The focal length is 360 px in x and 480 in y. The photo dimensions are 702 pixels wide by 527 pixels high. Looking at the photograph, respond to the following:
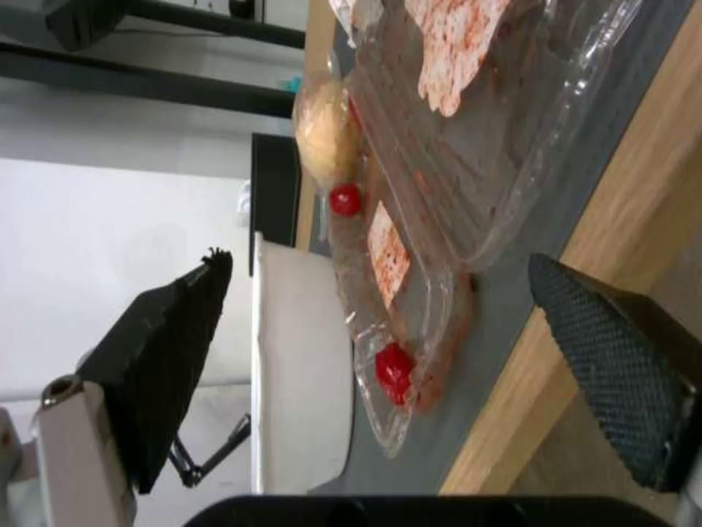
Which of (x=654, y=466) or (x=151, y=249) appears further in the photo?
(x=151, y=249)

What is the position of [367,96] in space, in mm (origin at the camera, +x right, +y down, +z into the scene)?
(12, -95, 271)

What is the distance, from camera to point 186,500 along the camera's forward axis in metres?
1.208

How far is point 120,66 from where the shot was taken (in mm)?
785

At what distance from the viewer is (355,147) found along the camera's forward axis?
34.0 cm

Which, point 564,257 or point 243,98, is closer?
point 564,257

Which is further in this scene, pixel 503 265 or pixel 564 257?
pixel 503 265

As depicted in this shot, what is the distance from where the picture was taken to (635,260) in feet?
0.389

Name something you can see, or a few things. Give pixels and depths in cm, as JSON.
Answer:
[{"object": "tray", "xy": [439, 220], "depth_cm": 19.9}]

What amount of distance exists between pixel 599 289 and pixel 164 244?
885 mm

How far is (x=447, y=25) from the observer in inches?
6.86

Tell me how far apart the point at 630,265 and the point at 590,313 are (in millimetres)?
44

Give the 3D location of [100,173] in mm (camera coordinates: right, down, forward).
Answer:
(-509, -134, 714)

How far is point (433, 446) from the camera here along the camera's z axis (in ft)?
0.722

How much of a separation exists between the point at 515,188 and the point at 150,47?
1263 mm

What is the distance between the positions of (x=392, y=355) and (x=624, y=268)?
12.7cm

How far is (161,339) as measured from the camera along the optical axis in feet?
0.281

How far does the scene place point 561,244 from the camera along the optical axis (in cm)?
13.6
